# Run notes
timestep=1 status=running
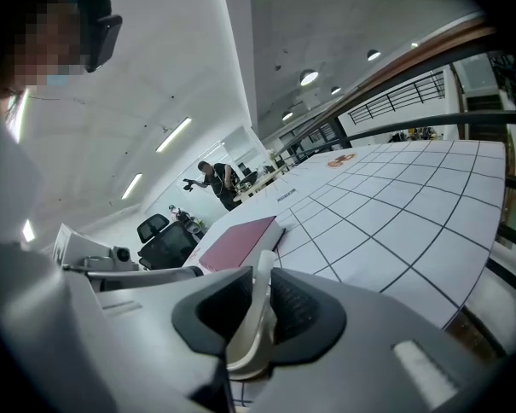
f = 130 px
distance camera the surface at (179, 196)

Close to 4.23 meters.

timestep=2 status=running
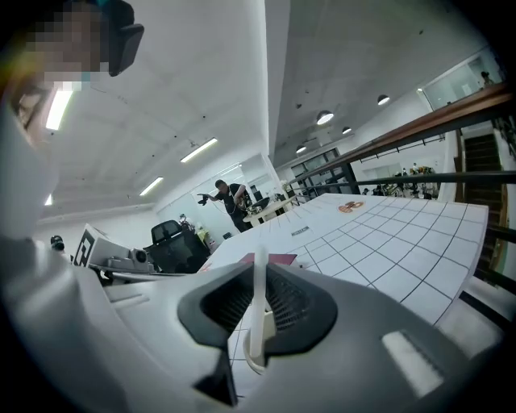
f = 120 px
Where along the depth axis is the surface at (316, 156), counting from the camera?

Close to 5.93 meters.

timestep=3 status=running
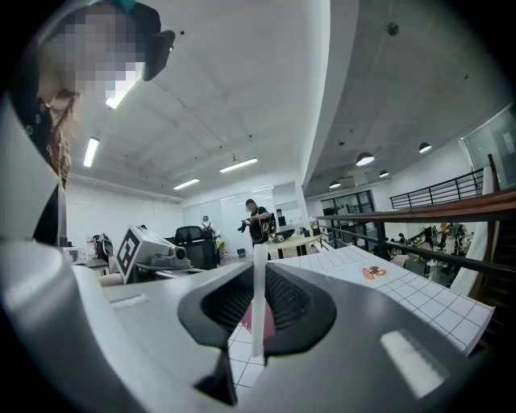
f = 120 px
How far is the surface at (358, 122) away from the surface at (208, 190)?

Just about 5.81 meters.

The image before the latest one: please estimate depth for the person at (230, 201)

Around 2.16 meters.

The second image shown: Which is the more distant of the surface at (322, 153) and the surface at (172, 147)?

It's the surface at (322, 153).

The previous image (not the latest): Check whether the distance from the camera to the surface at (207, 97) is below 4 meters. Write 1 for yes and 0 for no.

1

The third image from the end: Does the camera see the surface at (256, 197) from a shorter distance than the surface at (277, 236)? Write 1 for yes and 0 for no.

0

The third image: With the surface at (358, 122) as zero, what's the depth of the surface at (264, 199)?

It's 1.93 meters deeper.

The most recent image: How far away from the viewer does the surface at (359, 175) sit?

It's about 4.73 meters away.

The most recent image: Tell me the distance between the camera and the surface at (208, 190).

The surface at (208, 190) sits about 4.97 meters away.

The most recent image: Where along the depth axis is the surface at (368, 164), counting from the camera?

Maybe 4.56 meters.

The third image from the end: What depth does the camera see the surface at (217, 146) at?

Looks like 3.79 meters.

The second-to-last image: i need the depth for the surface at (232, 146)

The depth is 3.98 meters.

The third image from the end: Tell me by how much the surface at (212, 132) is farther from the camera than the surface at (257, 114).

Just about 0.73 meters.

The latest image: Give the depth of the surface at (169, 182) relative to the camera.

Its depth is about 4.70 meters.

